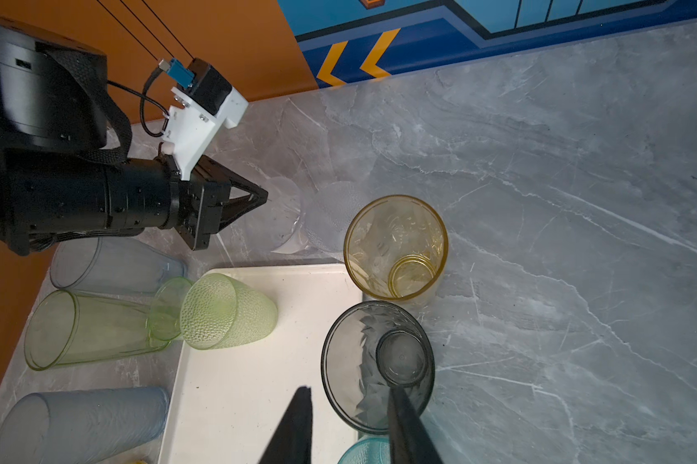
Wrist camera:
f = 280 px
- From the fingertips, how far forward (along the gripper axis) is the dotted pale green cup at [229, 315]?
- 16.9 centimeters
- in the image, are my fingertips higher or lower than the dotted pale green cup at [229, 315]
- lower
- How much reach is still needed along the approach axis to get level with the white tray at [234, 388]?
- 19.1 centimeters
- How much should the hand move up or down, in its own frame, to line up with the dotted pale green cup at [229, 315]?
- down 11.1 centimeters
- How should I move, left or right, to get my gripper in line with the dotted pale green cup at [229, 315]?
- left
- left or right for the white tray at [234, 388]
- left
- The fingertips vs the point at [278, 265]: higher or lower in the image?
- lower
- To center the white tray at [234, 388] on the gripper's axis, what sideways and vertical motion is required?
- left 15.7 centimeters and down 24.7 centimeters
